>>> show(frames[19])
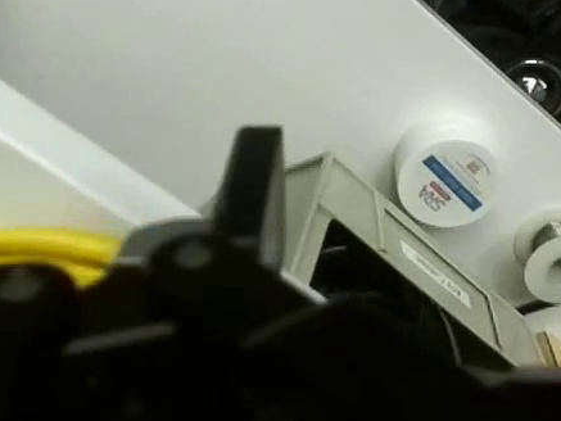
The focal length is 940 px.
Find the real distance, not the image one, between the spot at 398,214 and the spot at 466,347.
8.8 centimeters
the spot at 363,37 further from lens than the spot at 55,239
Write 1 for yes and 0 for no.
1
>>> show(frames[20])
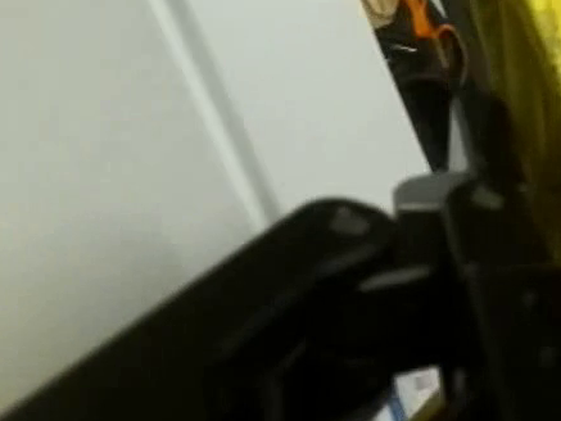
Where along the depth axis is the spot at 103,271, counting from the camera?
16.8 centimeters
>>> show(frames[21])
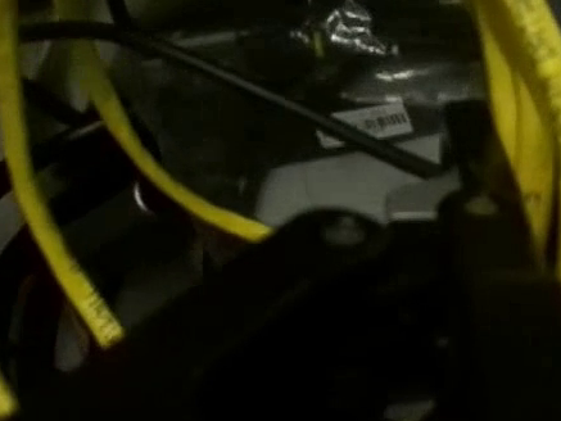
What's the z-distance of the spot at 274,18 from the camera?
26.1 centimeters
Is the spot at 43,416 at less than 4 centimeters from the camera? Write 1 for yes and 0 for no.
0
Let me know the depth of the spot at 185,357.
9.9 centimeters
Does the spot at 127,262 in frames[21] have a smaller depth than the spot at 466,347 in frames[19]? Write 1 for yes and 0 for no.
1
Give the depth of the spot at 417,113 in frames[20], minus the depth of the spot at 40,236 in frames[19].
47.4 centimeters
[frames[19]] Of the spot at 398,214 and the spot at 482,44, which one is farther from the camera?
the spot at 482,44
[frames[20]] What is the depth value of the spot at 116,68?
15.6 centimeters
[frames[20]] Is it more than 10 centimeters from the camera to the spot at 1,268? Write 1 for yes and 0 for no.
1
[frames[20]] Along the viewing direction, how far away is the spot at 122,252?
16.7 centimeters
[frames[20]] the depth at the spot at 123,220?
16.5 centimeters
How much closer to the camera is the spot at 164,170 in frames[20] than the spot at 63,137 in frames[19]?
4.5 centimeters
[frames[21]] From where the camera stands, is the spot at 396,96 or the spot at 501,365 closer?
the spot at 501,365
